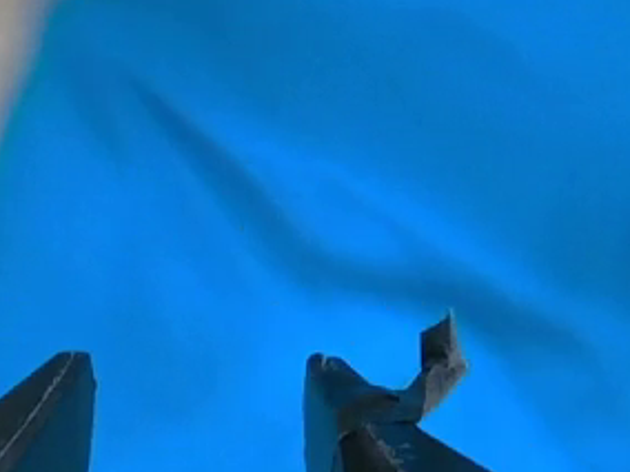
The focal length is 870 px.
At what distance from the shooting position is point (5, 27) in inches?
8.13

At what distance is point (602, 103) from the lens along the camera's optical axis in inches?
8.36

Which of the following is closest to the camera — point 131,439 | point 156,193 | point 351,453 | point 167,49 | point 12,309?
point 351,453

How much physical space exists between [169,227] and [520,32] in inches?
3.96

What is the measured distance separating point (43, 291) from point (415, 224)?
10.8 cm

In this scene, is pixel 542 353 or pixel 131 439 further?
pixel 131 439

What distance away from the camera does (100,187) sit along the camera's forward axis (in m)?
0.228

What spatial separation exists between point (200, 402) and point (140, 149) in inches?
3.46

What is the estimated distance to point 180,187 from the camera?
0.228 meters

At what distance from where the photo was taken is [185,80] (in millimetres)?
210

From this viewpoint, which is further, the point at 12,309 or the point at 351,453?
the point at 12,309

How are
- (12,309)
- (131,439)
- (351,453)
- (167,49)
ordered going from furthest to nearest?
1. (131,439)
2. (12,309)
3. (167,49)
4. (351,453)

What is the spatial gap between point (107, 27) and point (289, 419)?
5.21 inches

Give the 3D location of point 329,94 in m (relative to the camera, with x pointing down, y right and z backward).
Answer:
(-0.034, 0.003, -0.210)

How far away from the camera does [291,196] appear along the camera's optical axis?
227 mm

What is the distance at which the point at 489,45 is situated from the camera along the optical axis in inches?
8.06

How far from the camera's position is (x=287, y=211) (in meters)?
0.230

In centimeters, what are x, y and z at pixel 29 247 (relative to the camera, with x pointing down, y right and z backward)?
(0.3, -8.1, -23.9)

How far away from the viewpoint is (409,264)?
23.8cm

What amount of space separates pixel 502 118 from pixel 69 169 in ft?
0.359

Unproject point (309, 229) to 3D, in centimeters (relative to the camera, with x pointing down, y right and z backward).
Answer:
(-0.2, -0.2, -23.3)

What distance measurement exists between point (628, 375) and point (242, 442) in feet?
0.383

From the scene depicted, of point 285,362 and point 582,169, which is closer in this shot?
point 582,169
